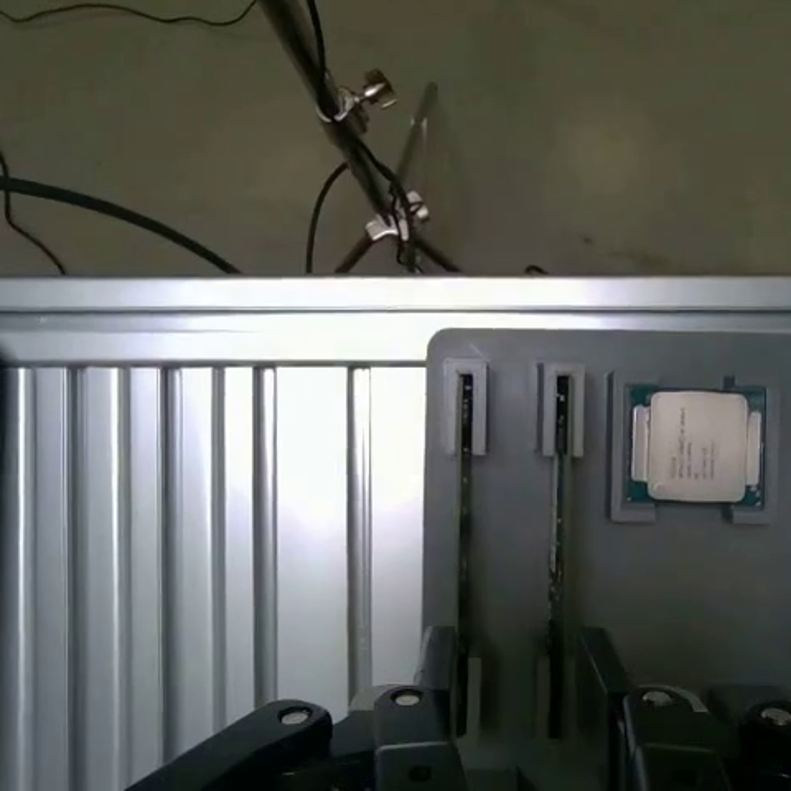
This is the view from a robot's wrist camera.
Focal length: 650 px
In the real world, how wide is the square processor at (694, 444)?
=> 5.1cm, roughly.
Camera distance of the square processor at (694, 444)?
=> Around 24.7cm.
